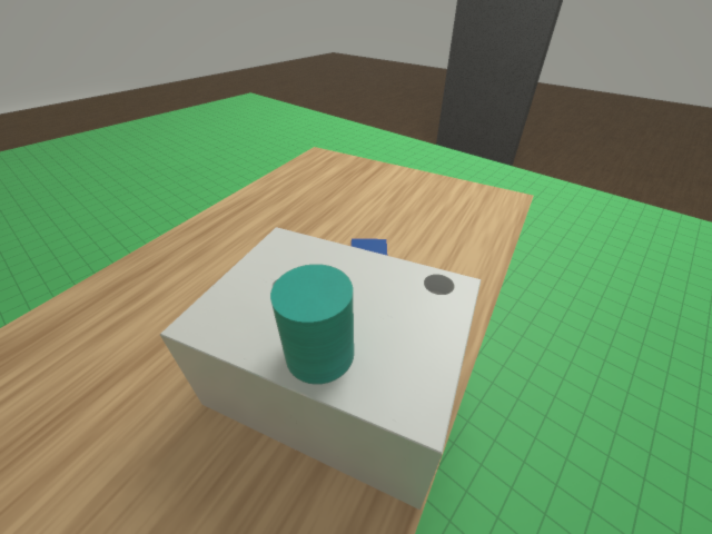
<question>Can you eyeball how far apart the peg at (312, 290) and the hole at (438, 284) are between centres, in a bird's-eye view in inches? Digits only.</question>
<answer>3.2</answer>
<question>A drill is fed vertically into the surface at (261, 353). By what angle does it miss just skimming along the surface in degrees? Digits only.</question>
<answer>90</answer>
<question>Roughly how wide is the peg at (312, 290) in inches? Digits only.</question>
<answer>1.3</answer>
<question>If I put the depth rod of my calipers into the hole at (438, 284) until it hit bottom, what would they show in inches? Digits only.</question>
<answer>0.6</answer>
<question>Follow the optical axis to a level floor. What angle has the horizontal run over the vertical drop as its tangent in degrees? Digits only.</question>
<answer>50</answer>
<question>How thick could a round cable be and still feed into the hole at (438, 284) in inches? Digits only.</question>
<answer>0.7</answer>
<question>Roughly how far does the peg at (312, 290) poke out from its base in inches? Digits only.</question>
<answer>1.6</answer>
